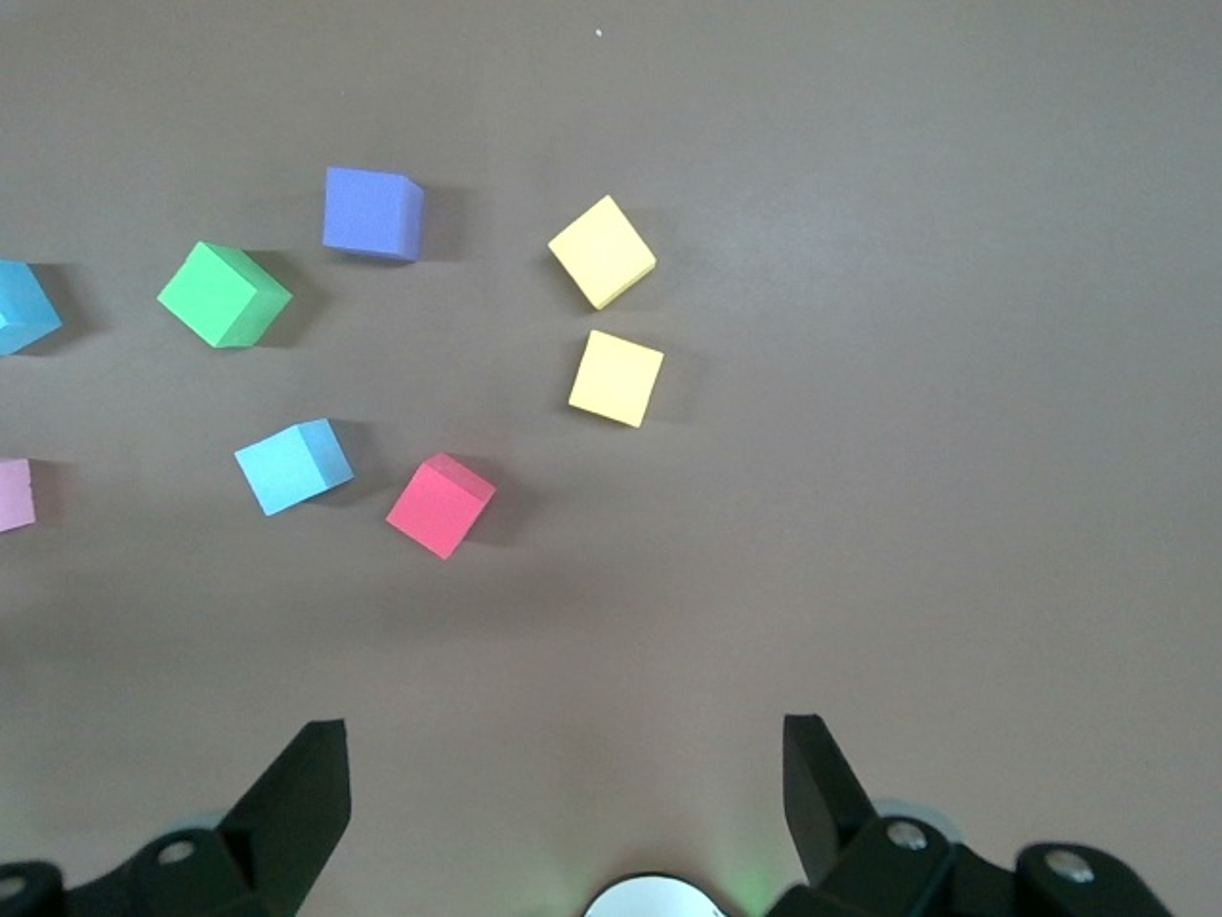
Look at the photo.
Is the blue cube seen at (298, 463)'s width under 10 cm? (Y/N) Y.
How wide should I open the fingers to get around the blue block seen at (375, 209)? 7.6 cm.
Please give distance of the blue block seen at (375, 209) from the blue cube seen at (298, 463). 21.3 cm.
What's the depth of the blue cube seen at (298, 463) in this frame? 60.3 cm.
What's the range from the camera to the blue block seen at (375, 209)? 57.5 cm.
